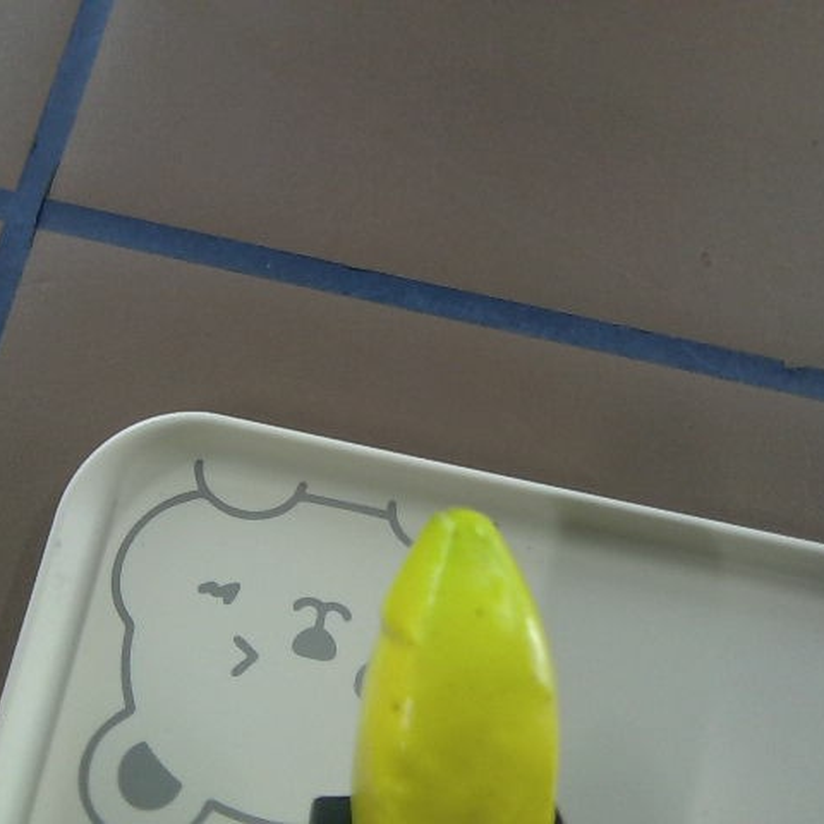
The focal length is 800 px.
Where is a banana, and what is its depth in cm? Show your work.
Position in the image: (457, 737)
Edge pixels: (369, 666), (551, 666)
Apparent span = 551 - 369 = 182 px
Actual span: about 3.1 cm
Depth = focal length * actual span / apparent span = 800 * 3.1 / 182 = 13.6 cm
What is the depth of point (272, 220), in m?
0.243
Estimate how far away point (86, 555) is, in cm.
21.2
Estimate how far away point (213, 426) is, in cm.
21.7
